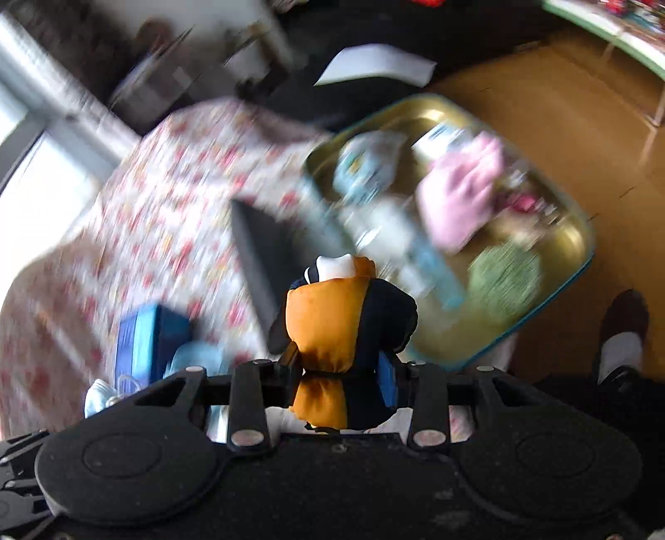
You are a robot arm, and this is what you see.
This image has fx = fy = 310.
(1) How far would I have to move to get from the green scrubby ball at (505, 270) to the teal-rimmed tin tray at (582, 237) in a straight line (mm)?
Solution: 101 millimetres
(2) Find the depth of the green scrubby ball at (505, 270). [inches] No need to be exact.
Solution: 8 inches
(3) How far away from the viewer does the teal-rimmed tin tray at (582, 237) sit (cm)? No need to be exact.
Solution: 21 centimetres
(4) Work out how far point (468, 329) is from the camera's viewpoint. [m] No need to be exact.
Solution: 0.23 metres
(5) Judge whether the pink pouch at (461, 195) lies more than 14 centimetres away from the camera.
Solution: Yes
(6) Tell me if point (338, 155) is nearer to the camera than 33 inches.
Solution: Yes
